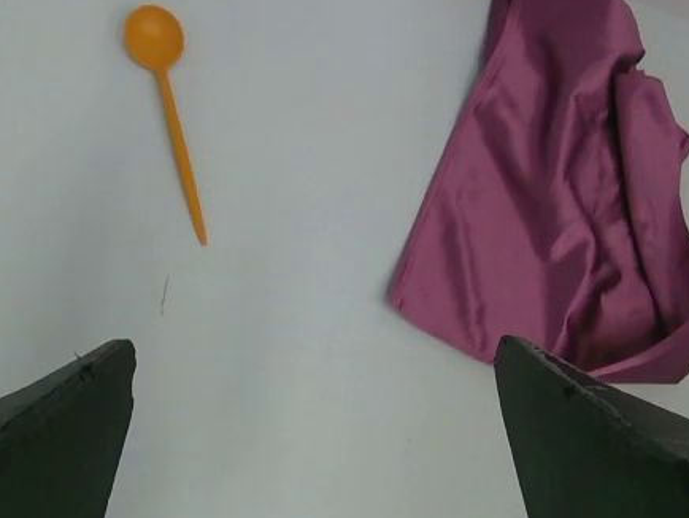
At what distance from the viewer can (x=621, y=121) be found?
505 mm

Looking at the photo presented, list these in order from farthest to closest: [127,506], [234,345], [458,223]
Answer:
[458,223] → [234,345] → [127,506]

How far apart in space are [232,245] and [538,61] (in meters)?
0.311

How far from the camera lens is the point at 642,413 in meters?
0.097

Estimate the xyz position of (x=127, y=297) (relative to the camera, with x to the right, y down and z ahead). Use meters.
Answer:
(-0.135, 0.024, 0.381)

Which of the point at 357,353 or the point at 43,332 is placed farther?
the point at 357,353

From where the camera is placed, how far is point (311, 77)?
0.476 meters

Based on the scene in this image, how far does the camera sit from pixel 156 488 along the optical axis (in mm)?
351

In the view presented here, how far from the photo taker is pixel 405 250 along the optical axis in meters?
0.453

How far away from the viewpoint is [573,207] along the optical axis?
1.652 feet

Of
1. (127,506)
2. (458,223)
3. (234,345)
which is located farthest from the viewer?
(458,223)

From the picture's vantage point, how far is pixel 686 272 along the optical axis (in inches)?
20.03

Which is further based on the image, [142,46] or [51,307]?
[142,46]

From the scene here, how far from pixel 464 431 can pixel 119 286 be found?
9.70 inches

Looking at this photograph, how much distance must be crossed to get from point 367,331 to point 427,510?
0.401 ft

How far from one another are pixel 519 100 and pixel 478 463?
0.292 m

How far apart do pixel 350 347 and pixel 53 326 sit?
7.34 inches

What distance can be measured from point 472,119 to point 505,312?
15.9 centimetres

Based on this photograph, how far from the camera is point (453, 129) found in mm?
501

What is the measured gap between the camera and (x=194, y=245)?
1.330 ft

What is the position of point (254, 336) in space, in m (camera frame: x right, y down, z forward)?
(-0.058, 0.050, 0.398)

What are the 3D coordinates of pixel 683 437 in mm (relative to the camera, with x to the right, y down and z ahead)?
(47, 25, 87)
